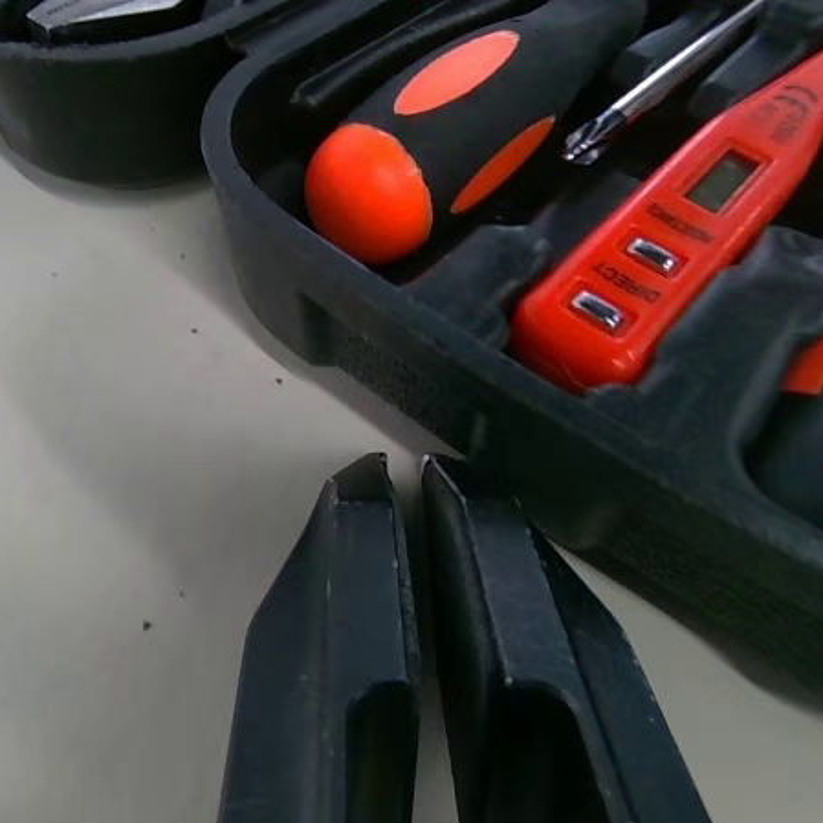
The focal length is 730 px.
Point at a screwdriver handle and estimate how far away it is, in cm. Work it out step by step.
Position in the image: (459, 109)
Edge pixels: (432, 53), (517, 168)
Apparent size = sqrt((517 - 432)^2 + (168 - 53)^2) = 143 px
Real size: about 2.2 cm
Distance = focal length * real size / apparent size = 730 * 2.2 / 143 = 11.2 cm
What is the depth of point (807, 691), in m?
0.089
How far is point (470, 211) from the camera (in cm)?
11.6
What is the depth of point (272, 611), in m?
0.069
